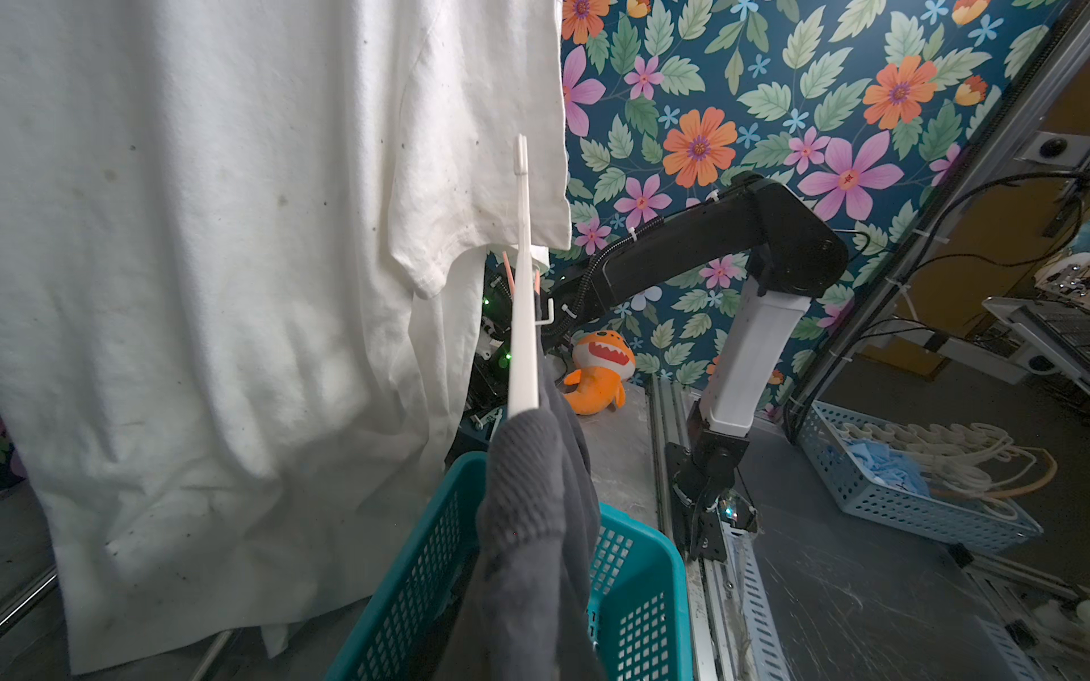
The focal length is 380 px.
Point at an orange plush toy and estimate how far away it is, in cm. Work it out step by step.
Pixel: (603, 358)
Edges: (587, 415), (612, 331)
Size in the image = √((612 - 587)² + (415 - 331)²) = 88 px
Actual size ≈ 17.6 cm
Distance = focal length × actual size / size in the image = 380 × 17.6 / 88 = 76.0 cm
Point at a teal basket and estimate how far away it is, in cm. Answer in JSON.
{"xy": [637, 611], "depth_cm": 40.4}
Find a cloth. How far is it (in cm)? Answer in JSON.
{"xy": [891, 469], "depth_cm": 67.4}
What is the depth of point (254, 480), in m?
0.331
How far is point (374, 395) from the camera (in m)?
0.363
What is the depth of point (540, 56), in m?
0.275
